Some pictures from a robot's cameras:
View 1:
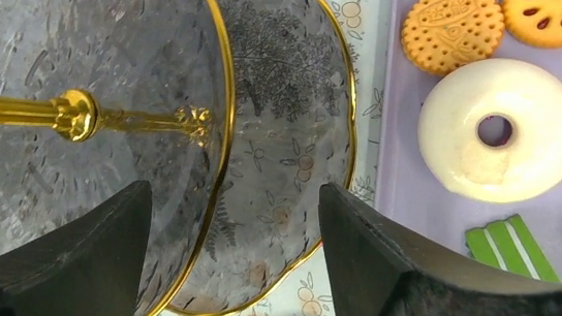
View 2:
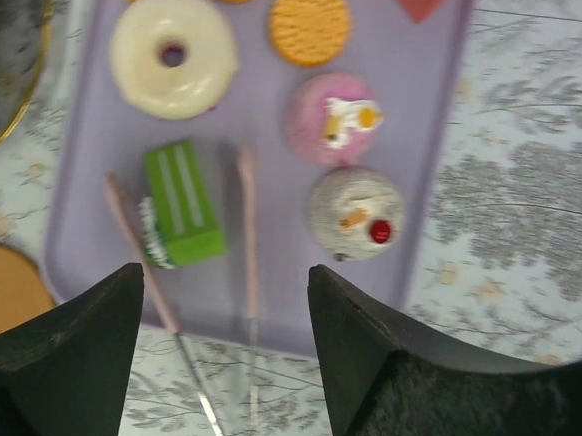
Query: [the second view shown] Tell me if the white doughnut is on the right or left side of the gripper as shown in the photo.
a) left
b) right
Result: a)
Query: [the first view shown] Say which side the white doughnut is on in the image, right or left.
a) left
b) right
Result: b)
